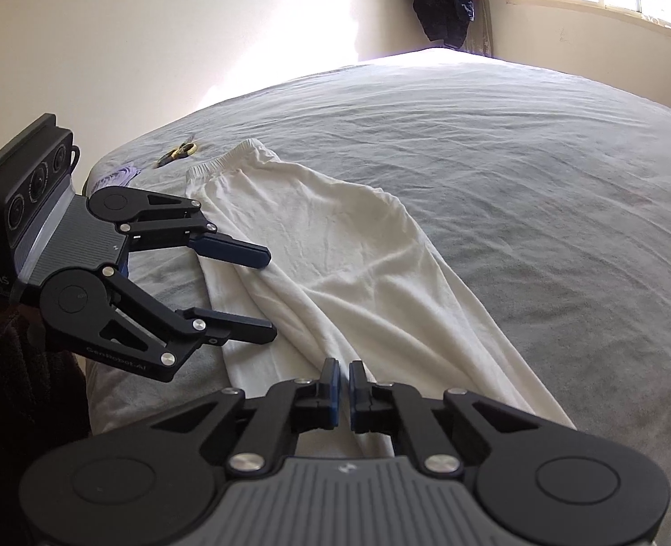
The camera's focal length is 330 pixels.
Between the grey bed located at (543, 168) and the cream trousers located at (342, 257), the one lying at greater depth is the grey bed.
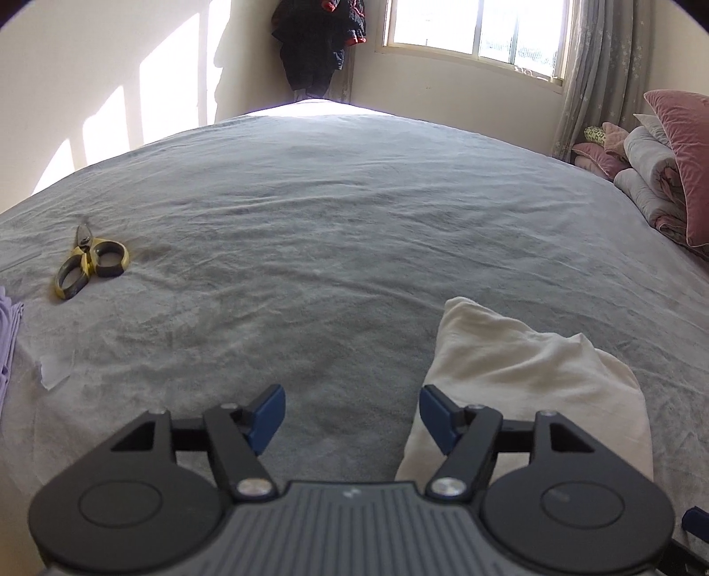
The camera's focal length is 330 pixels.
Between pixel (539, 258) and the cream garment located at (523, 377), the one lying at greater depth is pixel (539, 258).
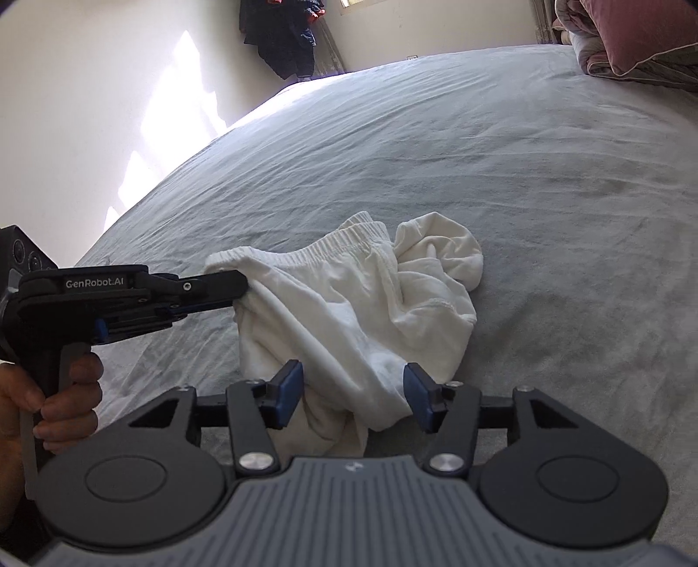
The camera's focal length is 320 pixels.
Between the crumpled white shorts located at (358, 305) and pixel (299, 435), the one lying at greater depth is the crumpled white shorts located at (358, 305).
